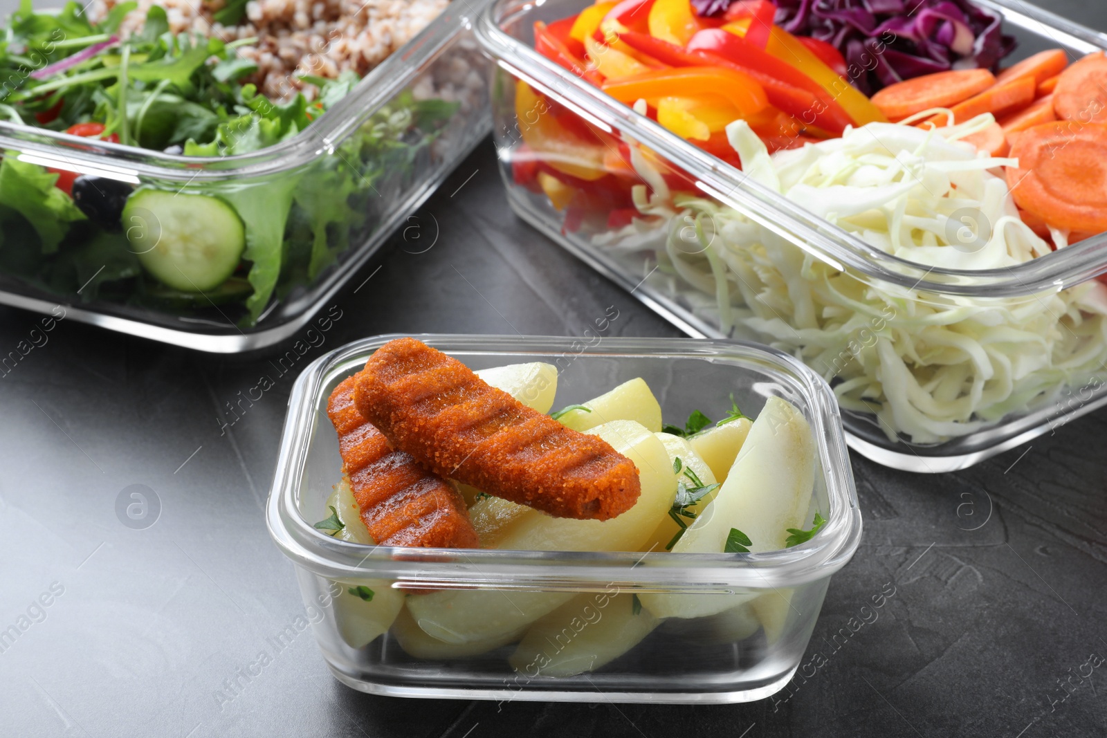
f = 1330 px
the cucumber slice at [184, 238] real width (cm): 3.9
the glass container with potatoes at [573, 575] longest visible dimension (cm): 13.4
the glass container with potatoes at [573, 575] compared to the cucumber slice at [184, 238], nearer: glass container with potatoes
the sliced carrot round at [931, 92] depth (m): 0.457
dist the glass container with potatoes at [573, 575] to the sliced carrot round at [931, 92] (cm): 24.9
